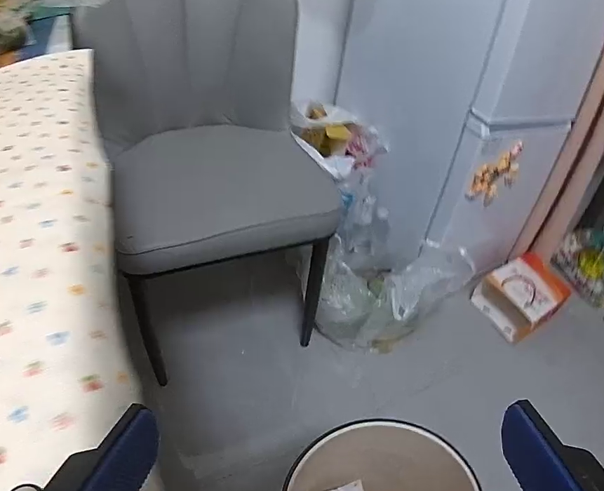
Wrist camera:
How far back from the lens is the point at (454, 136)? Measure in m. 0.920m
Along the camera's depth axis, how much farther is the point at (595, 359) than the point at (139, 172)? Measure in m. 0.327m
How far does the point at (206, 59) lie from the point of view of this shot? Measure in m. 0.887m
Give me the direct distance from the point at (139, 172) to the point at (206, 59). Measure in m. 0.305m
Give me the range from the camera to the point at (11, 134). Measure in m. 0.309m
